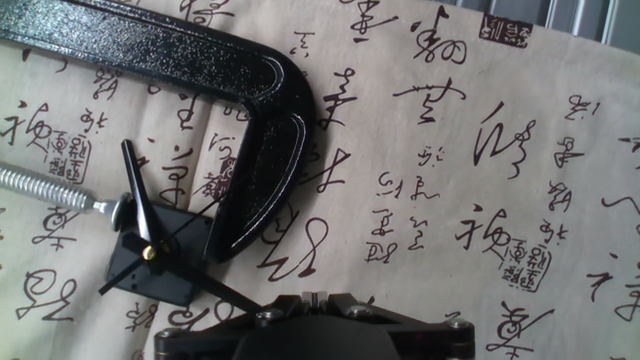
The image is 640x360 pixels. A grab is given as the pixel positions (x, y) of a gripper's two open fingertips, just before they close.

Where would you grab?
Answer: [[122, 313], [140, 206]]

